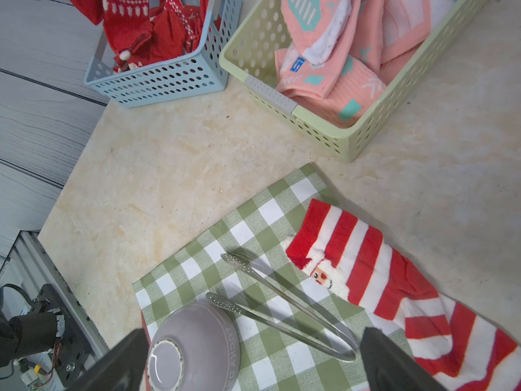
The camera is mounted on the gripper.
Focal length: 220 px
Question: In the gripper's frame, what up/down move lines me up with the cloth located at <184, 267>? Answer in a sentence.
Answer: The up/down offset of the cloth located at <184, 267> from the tool axis, in the gripper's own frame, is 12.6 centimetres down.

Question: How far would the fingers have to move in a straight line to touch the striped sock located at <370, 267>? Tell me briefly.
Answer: 16.4 centimetres from the fingertips.

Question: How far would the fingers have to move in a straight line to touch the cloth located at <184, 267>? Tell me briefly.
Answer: 24.7 centimetres from the fingertips.

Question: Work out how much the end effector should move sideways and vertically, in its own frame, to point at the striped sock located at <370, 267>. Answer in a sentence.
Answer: It's 11.0 centimetres to the right and 5.7 centimetres down.

